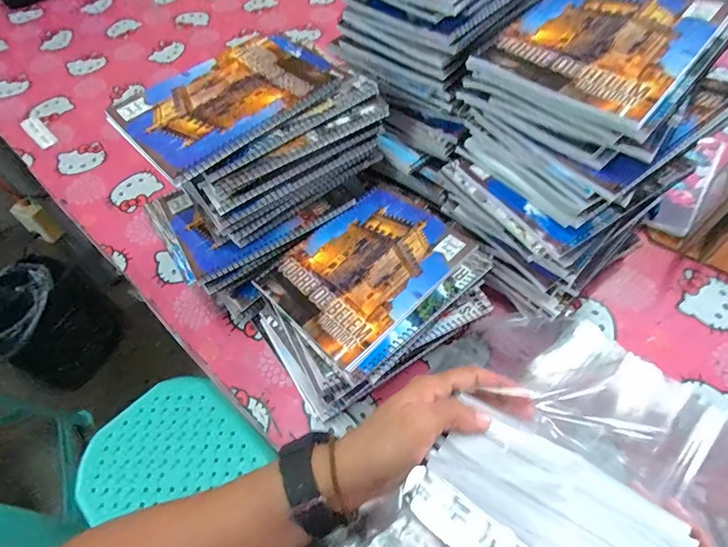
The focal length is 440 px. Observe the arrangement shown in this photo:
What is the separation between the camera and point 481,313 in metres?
0.46

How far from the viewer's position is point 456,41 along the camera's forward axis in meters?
0.41

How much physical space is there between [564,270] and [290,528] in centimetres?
33.4

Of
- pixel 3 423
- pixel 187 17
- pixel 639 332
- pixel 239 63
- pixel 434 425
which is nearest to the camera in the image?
pixel 434 425

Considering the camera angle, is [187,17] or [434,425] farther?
[187,17]

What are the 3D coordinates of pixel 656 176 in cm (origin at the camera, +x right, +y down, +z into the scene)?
(29.9, -9.9, 44.5)

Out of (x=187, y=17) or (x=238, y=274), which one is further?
(x=187, y=17)

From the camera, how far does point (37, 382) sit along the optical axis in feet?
4.12

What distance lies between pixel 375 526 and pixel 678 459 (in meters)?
0.32

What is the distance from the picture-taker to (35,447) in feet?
4.34

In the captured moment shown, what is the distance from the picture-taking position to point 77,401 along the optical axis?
1356mm

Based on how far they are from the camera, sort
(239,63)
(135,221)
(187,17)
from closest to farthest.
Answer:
1. (239,63)
2. (135,221)
3. (187,17)

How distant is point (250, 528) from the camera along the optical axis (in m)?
0.28

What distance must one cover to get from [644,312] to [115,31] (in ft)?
3.87

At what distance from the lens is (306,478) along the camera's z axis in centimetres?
28.0

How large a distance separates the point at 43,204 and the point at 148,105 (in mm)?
1079

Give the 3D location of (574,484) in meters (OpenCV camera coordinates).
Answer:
(0.131, 0.131, 0.272)

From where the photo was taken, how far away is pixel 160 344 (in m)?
1.46

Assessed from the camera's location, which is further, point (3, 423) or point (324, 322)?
point (3, 423)

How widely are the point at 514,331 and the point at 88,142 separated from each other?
0.79m

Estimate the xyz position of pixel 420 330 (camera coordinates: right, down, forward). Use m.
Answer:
(0.056, 0.057, 0.433)

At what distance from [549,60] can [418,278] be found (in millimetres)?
226

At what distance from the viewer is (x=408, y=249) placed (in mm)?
474
